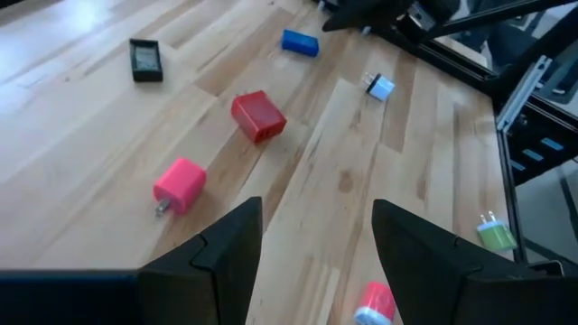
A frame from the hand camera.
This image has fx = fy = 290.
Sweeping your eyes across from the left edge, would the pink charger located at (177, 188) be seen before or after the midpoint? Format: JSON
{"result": "before"}
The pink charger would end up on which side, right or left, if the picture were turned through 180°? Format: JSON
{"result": "right"}
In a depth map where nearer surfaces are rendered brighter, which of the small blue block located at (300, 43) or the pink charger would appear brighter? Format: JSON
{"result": "the pink charger"}
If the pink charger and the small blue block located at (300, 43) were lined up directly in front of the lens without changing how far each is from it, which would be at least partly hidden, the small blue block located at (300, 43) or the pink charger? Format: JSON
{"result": "the small blue block"}
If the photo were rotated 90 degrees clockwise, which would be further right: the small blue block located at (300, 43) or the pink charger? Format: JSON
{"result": "the small blue block"}
